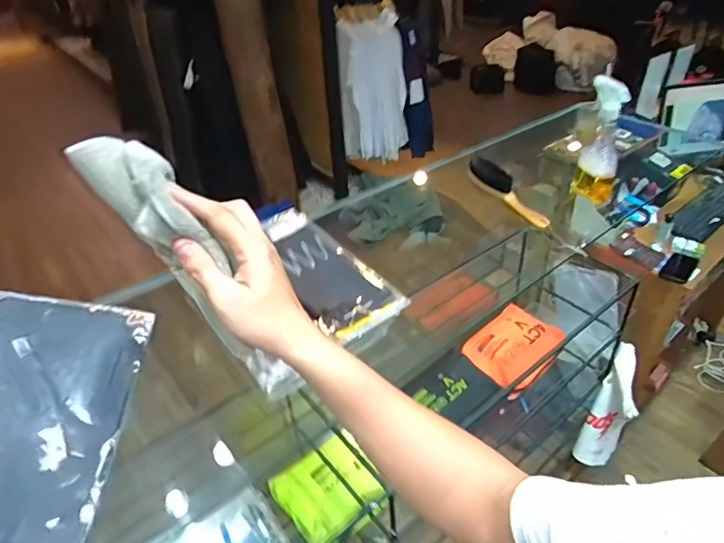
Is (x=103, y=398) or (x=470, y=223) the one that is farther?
(x=470, y=223)

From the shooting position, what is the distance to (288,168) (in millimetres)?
2735

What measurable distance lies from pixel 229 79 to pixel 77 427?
2.230m

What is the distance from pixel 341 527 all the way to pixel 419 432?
0.701 meters

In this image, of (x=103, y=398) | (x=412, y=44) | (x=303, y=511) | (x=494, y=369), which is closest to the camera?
(x=103, y=398)

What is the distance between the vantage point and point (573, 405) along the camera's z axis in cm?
162.2

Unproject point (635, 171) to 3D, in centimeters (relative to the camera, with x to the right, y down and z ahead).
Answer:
(89.8, -32.7, 154.4)

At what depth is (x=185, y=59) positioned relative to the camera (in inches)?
96.11

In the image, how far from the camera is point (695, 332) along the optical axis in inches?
77.66

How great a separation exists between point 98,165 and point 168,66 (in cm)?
248.1

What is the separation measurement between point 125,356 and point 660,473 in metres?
1.786

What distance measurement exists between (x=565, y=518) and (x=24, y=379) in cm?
51.6

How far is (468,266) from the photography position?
165.3 cm

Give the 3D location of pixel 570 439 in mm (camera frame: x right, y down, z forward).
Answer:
(731, 589, 1665)

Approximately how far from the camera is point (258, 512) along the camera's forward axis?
106.5 centimetres

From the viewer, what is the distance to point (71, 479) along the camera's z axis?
0.486 m

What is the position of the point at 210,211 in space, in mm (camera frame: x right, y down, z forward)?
(-117, -47, 394)

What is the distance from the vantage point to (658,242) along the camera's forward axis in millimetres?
1413

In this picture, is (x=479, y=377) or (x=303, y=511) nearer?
(x=303, y=511)

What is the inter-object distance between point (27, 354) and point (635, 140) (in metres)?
1.500

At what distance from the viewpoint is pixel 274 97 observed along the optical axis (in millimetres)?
2502

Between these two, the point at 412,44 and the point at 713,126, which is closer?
the point at 713,126

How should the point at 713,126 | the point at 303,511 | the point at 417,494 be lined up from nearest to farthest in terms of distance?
the point at 417,494 < the point at 303,511 < the point at 713,126
